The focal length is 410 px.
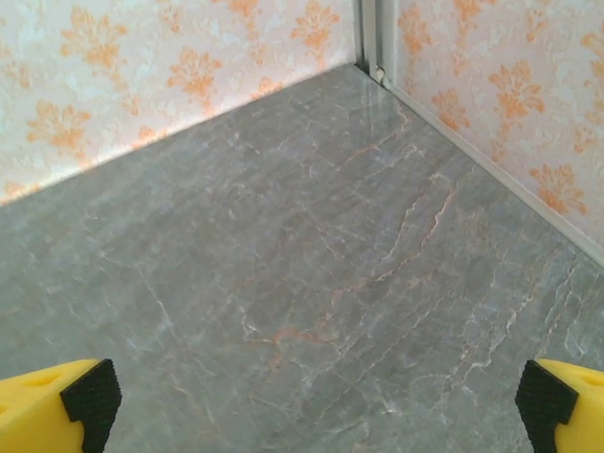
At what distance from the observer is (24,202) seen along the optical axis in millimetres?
399

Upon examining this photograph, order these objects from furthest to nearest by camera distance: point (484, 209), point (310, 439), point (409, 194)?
point (409, 194), point (484, 209), point (310, 439)

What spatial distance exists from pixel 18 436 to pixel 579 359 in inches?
10.60

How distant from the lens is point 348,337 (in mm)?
264

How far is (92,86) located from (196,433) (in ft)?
1.073

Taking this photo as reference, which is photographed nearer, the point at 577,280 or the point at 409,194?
the point at 577,280

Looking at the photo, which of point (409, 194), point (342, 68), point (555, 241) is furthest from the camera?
point (342, 68)

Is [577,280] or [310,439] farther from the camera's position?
[577,280]

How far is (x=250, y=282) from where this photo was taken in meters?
0.302

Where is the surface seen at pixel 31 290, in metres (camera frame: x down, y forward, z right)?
(0.051, 0.329, -0.213)

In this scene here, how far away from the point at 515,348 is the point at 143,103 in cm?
39.8

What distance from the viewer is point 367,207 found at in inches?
12.96

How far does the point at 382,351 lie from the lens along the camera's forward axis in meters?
0.254

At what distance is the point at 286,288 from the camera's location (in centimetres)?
29.4

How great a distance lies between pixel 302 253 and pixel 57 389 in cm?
24.0

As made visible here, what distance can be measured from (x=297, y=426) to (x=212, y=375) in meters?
0.064

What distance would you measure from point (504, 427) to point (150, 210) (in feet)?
1.020

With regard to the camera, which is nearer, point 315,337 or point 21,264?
point 315,337

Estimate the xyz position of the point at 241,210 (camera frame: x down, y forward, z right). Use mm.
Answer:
(-14, 349, -51)

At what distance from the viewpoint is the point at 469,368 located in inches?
9.44

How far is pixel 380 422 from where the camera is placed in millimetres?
230

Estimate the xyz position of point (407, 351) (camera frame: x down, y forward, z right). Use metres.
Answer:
(0.078, 0.252, 0.065)

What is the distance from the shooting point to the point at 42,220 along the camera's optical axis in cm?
37.9
